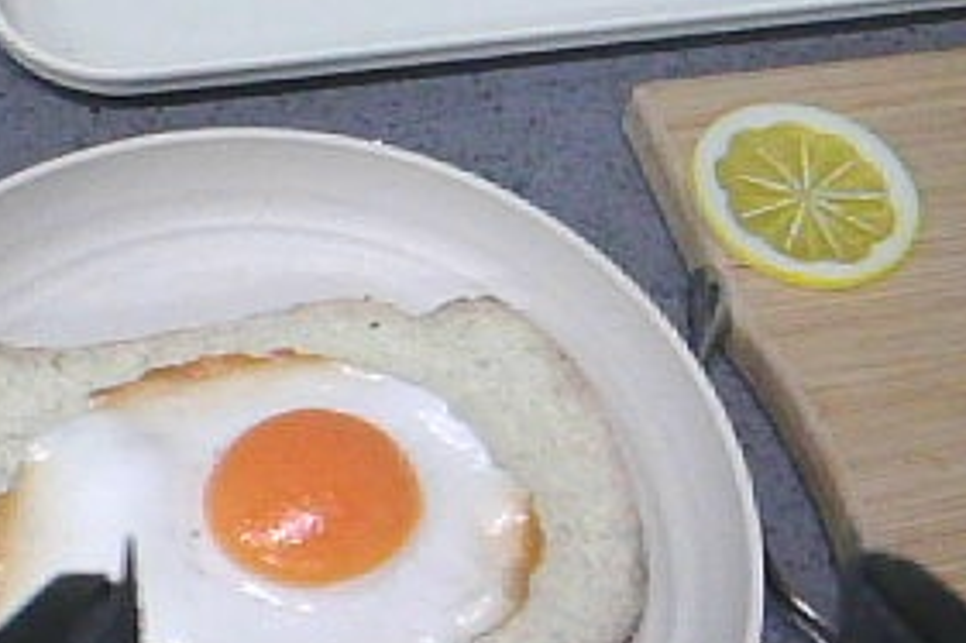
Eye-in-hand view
Operator: In standard pixel coordinates, does the fried egg @ 324,527 have a smaller x-coordinate than the lemon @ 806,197?
Robot: Yes.
Operator: Does the right half of the photo contain more or less of the lemon than the left half?
Robot: More.
Operator: If the goal is to get the fried egg @ 324,527 nearer the photo's vertical midline, should I tap its right or left side?
Robot: Left.
